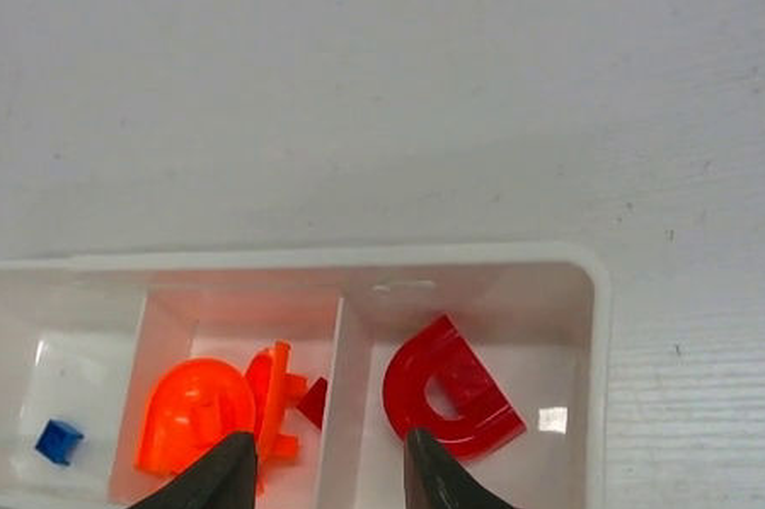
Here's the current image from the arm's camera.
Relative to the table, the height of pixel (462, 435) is 1.7 centimeters.
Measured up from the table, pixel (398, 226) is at 0.0 centimeters.
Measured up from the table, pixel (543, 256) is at 6.3 centimeters.
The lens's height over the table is 25.2 centimeters.
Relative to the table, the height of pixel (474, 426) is 1.6 centimeters.
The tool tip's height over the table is 11.5 centimeters.
